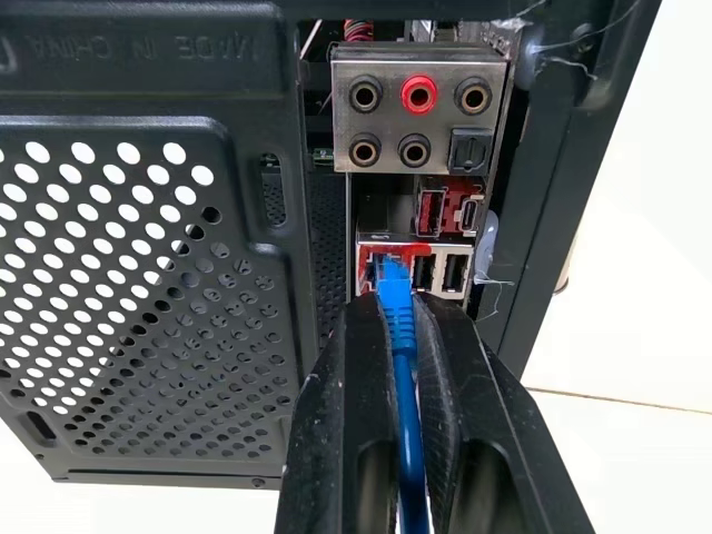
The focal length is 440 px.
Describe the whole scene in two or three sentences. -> The back of a black computer case fills much of the view, with a perforated panel on the left and a column of audio jacks and USB ports near the middle. Two black gripper fingers reach in from the bottom, with a blue cable between them at one of the lower ports. The surface around the case is white, and a few wispy strands cling to the case's edge.
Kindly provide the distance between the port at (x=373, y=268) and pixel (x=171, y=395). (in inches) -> About 3.6 in.
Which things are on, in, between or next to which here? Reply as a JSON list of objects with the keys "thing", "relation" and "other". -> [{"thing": "blue cable", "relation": "between", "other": "black gripper fingers"}, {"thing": "red audio jack", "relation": "between", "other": "two black audio jacks"}, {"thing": "perforated black panel", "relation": "next to", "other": "column of ports"}]
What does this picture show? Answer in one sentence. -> A black gripper holds a blue cable at a port on the back of a black computer case.
